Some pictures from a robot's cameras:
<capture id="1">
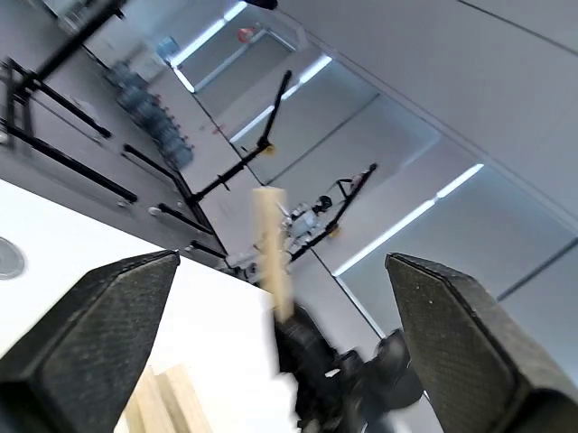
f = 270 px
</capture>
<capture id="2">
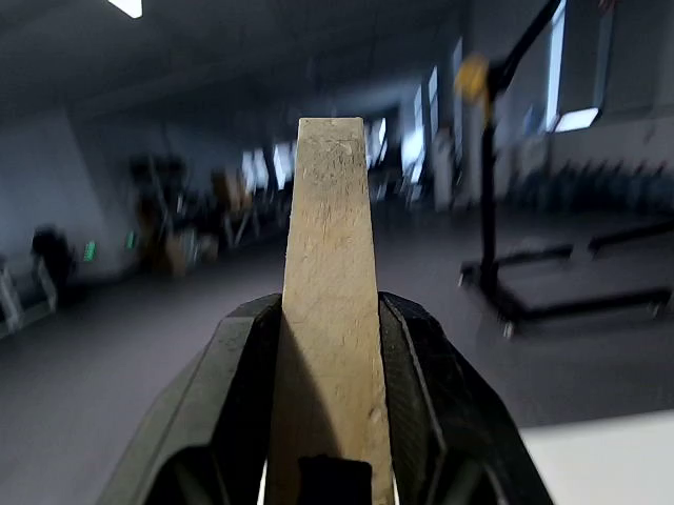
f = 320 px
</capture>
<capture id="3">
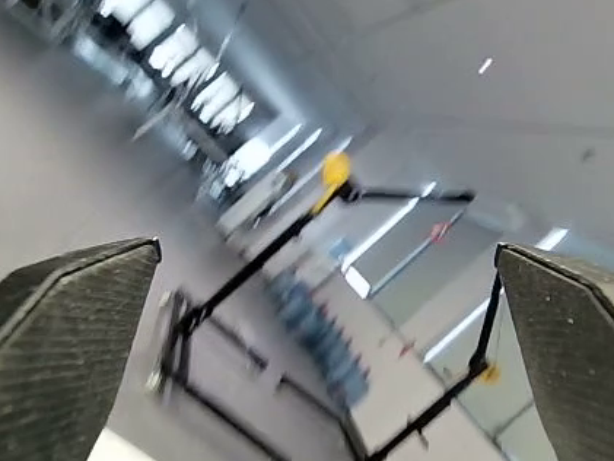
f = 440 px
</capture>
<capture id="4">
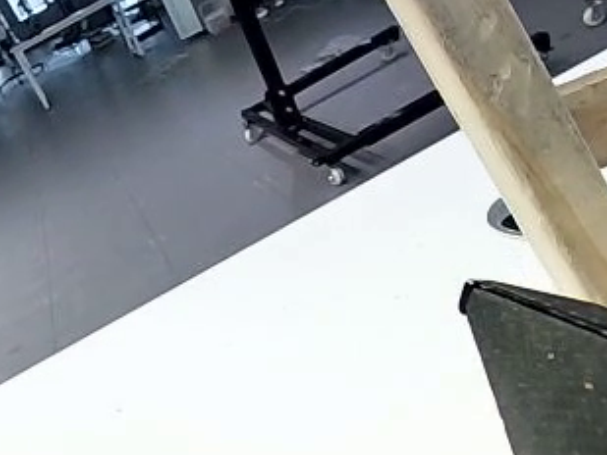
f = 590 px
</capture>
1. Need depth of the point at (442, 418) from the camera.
27.1 centimetres
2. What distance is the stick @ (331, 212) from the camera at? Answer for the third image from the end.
10.9 centimetres
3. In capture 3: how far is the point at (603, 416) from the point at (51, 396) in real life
8.0 centimetres
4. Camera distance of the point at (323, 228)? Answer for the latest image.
43.8 centimetres
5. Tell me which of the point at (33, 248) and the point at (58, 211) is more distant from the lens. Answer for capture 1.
the point at (58, 211)
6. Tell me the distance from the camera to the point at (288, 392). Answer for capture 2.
7.9 centimetres
